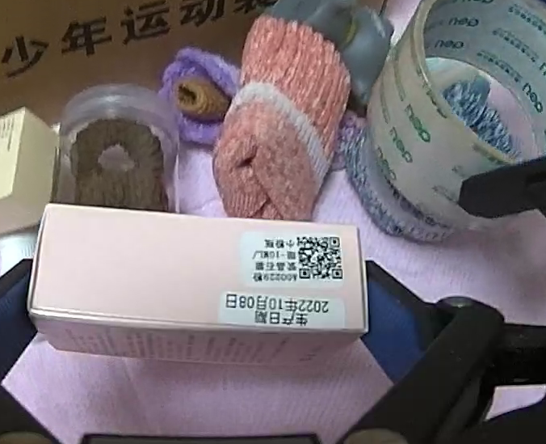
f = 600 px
Prompt: How far does the camera sit from the spot at pixel x=424, y=316? In cm, please.
Response: 11.7

Prompt: depth from camera for the spot at pixel x=58, y=368
In cm, please.
Response: 22.9

Prompt: How far is the spot at pixel x=58, y=368 to the spot at pixel x=497, y=290? In cm, please.
Response: 19.5

Prompt: Please verify whether the lens is less than 20 cm from the spot at pixel x=302, y=252. (yes/no)
Response: yes

Prompt: Which is further into the scene, the spot at pixel x=497, y=290 or the spot at pixel x=27, y=166?
Response: spot at pixel x=497, y=290

